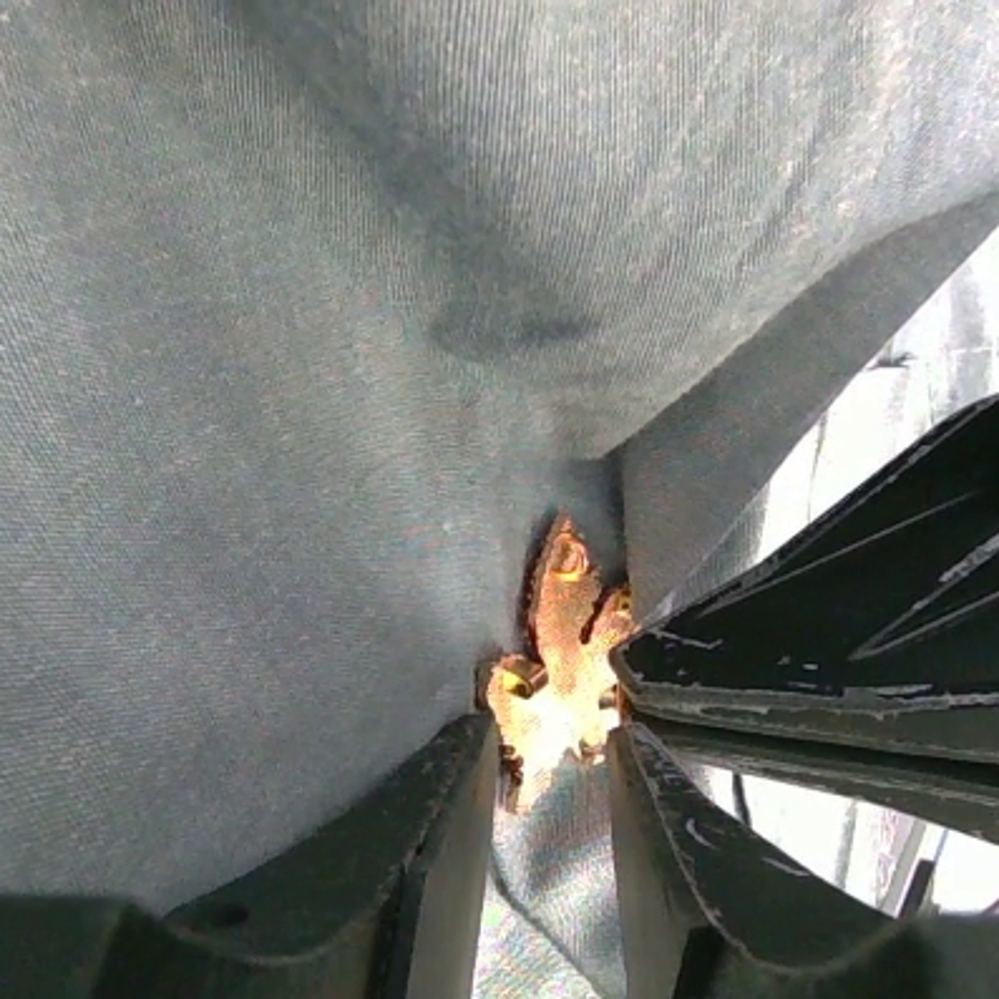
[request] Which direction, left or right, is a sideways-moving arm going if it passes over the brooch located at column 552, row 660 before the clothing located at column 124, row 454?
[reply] left
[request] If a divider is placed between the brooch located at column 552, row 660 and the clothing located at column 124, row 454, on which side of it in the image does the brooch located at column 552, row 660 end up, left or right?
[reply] right
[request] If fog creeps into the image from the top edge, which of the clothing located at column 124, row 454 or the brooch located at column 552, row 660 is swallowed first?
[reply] the clothing
